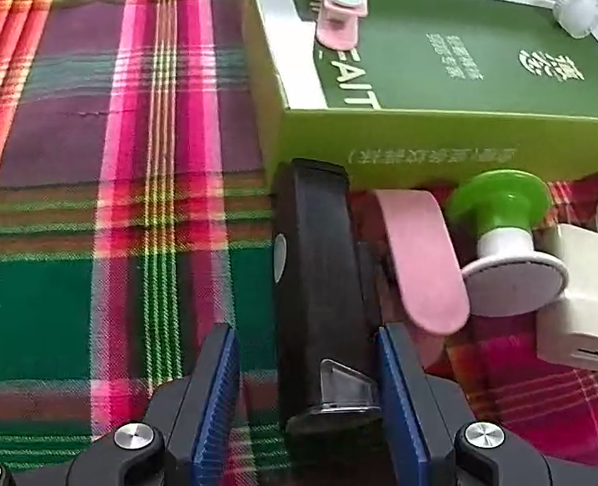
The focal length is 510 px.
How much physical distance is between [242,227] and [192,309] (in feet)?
0.097

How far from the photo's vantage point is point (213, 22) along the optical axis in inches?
7.99

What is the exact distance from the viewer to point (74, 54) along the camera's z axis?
182 millimetres

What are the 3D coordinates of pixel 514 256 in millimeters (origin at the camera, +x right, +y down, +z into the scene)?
(54, 4, 121)

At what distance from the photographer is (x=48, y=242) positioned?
138 mm

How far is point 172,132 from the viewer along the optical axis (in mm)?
166

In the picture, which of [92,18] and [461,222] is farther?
[92,18]

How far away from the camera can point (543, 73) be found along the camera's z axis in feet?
0.721

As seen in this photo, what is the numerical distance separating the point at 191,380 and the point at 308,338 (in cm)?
2.6

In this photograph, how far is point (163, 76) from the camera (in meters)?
0.180

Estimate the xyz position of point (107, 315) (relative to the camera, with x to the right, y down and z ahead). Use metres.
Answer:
(-0.051, 0.020, 0.130)

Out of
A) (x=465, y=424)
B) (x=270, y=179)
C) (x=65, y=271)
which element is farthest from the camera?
(x=270, y=179)

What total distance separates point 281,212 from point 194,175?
3.9 centimetres

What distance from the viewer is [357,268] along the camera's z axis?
0.406ft

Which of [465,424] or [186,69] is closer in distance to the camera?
[465,424]

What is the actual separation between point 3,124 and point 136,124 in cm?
5.0

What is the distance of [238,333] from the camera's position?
133mm

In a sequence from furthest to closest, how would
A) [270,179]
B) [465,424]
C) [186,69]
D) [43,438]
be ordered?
[186,69], [270,179], [43,438], [465,424]

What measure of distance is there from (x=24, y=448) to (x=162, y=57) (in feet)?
0.481

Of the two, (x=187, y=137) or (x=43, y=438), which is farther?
(x=187, y=137)

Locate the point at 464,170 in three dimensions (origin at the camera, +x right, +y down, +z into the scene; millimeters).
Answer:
(55, -24, 164)

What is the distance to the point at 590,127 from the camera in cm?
15.6
